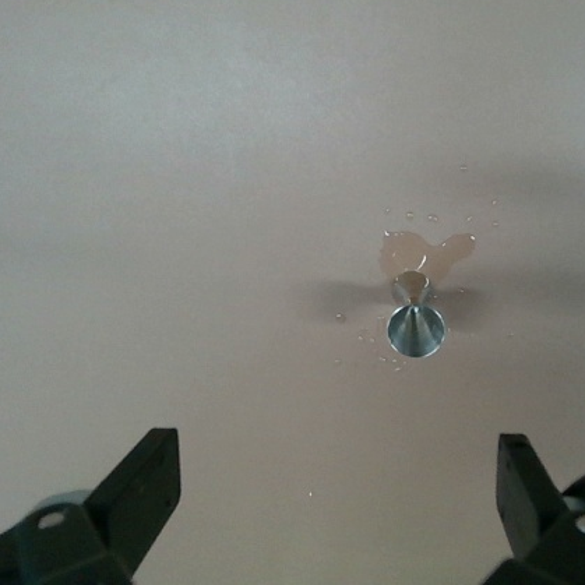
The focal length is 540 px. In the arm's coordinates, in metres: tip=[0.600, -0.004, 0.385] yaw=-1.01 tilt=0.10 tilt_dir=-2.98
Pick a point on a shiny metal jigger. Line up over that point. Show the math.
Shiny metal jigger: pixel (415, 321)
Going straight down, the gripper lands at: (378, 245)
Error right in the image ≈ 0.033 m
Error up in the image ≈ -0.048 m
Image right, in the arm's axes = (cos(yaw), sin(yaw)) = (cos(-1.01), sin(-1.01)) = (0.532, -0.847)
Image up, in the arm's axes = (-sin(yaw), cos(yaw)) = (0.847, 0.532)
Move = error right × image right + error up × image up = 0.033 × (0.532, -0.847) + (-0.048) × (0.847, 0.532) = (-0.023, -0.053) m
New position = tip + move = (0.600, -0.004) + (-0.023, -0.053) = (0.577, -0.057) m
Length of the move = √((-0.023)² + (-0.053)²) = 0.058 m
Lined up to begin with (within 0.02 m)? 0.058 ≥ 0.02, so no
